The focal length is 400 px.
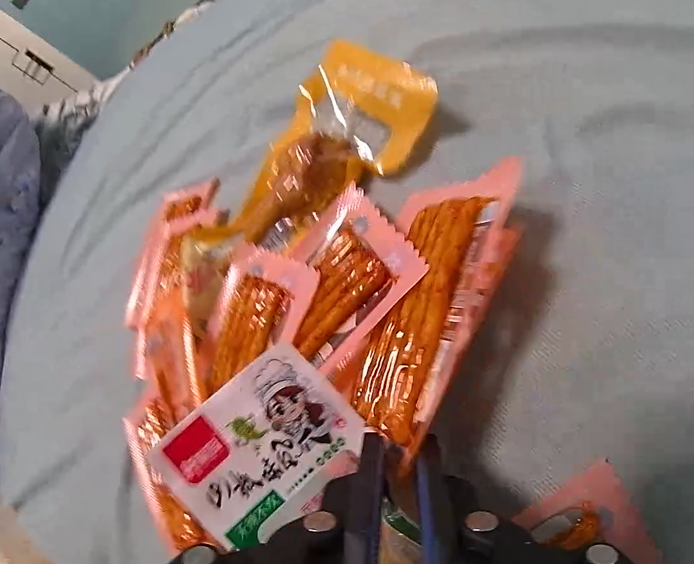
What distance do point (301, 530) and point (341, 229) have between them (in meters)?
0.11

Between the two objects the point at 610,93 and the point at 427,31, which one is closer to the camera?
the point at 610,93

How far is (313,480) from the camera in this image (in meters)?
0.11

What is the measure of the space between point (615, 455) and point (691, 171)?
0.12 m

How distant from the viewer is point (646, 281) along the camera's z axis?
10.9cm

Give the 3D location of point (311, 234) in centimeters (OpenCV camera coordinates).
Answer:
(-1.4, -2.0, 16.3)

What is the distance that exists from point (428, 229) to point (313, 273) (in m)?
0.05

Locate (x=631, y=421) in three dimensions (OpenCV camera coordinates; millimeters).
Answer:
(89, 41, 96)

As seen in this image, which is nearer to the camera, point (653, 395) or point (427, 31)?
point (653, 395)

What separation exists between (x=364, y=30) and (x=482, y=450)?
293mm

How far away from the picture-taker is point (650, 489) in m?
0.08

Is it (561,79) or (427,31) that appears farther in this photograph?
(427,31)

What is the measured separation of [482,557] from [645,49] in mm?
240

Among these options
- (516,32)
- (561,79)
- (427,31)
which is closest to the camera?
(561,79)

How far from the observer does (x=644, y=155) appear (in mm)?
125

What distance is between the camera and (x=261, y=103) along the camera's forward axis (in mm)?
284

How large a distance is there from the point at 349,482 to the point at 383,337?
0.160ft

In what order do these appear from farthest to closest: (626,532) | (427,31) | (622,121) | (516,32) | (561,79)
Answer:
1. (427,31)
2. (516,32)
3. (561,79)
4. (622,121)
5. (626,532)

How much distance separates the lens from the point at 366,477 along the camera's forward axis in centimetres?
9.5

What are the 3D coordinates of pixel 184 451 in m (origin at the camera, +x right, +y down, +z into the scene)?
(-0.057, 0.054, 0.118)

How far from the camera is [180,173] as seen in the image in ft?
1.01

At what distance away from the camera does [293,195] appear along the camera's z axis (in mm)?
177

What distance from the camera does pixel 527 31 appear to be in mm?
184
